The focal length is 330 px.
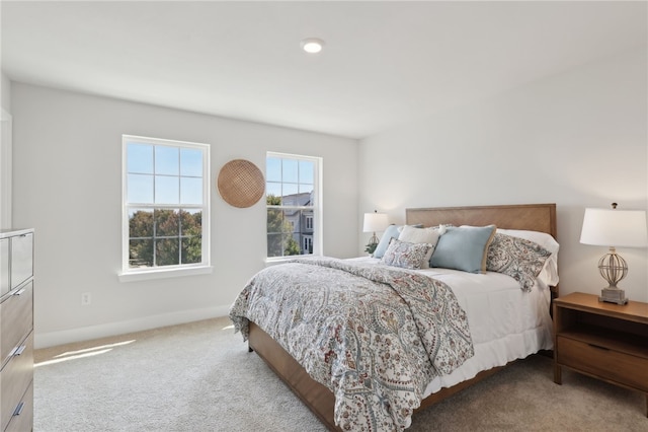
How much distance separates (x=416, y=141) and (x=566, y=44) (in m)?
1.91

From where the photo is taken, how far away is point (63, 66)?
260 centimetres

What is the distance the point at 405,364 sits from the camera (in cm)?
157

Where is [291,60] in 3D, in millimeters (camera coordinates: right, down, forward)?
(-254, -1201, 2512)

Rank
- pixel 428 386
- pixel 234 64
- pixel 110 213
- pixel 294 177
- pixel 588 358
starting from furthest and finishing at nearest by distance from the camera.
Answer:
pixel 294 177, pixel 110 213, pixel 234 64, pixel 588 358, pixel 428 386

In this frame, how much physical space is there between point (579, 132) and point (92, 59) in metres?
3.92

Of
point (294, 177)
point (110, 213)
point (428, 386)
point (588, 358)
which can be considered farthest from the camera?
point (294, 177)

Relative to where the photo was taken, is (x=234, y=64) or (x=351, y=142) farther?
(x=351, y=142)

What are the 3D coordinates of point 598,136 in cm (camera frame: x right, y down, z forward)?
(219, -63, 259)

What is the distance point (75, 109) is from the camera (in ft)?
10.3

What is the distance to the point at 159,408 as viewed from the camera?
6.61ft

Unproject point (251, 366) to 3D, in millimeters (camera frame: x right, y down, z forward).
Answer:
(-569, 1181, 2555)

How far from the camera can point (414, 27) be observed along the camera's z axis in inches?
82.4

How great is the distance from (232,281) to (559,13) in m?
3.83

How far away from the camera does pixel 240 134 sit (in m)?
4.06

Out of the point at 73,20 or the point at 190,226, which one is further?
the point at 190,226

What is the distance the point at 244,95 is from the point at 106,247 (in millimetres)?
2072

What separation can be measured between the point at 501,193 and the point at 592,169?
0.75 m

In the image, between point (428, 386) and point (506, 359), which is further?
point (506, 359)

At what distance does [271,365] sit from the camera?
2.40m

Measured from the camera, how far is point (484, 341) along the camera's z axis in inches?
82.6

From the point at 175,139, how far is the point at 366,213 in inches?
103

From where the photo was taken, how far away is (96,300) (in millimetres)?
3230
